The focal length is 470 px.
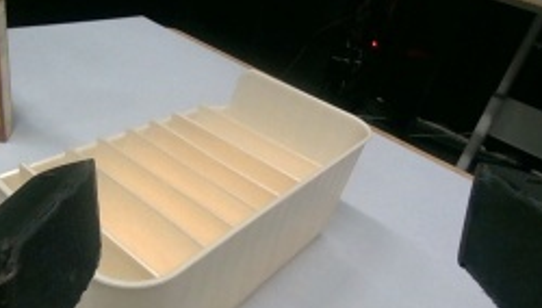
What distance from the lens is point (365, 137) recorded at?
34.0 cm

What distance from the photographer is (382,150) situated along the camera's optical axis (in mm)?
532

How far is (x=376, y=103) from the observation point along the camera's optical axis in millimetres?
2346

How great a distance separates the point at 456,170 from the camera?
533 mm

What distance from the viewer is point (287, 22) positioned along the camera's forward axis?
198.2cm

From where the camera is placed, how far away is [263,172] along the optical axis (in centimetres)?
32.2

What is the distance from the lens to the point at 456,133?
2222 mm

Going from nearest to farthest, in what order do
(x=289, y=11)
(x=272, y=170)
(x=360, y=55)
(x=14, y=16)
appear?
1. (x=272, y=170)
2. (x=14, y=16)
3. (x=289, y=11)
4. (x=360, y=55)

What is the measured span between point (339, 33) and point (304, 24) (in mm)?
202

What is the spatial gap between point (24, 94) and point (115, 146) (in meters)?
0.200

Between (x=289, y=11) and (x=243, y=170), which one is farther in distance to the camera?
(x=289, y=11)

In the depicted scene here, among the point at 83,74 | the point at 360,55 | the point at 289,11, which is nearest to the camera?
the point at 83,74

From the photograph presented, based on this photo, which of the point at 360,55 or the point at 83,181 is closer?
the point at 83,181

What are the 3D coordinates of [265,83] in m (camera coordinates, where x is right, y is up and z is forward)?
(-0.005, 0.056, 0.381)

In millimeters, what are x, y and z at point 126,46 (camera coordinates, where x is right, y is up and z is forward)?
(-194, 144, 621)

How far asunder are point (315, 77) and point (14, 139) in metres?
1.923

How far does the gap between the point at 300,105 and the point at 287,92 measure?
1.5cm

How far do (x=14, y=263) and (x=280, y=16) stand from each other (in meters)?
1.965

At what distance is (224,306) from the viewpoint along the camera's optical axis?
258mm

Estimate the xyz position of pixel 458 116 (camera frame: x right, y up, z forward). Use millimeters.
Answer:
(838, 170, 2197)

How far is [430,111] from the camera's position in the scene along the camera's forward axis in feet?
7.391

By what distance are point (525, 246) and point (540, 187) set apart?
0.012m

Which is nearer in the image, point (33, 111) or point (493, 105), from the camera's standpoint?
point (33, 111)
